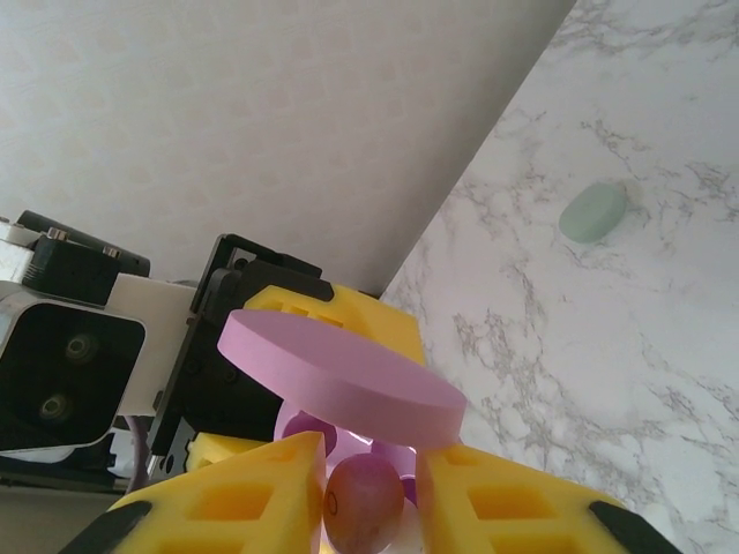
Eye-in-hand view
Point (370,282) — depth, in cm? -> 78.3 centimetres.
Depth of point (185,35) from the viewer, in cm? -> 51.1 centimetres.
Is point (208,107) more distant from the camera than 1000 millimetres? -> No.
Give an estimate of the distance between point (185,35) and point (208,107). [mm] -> 82 millimetres.
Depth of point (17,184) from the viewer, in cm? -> 53.4 centimetres.
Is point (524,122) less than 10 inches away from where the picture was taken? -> No.
